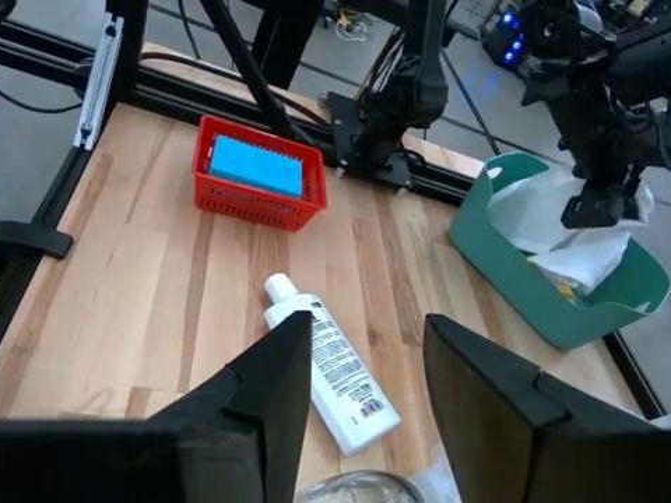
Checking the red basket at (x=224, y=196) against the white bottle at (x=358, y=412), the farther from the camera turns out to be the red basket.
The blue rectangular sponge at (x=246, y=165) is at a depth of 50 cm.
At full length, the blue rectangular sponge at (x=246, y=165) measures close to 10 cm.
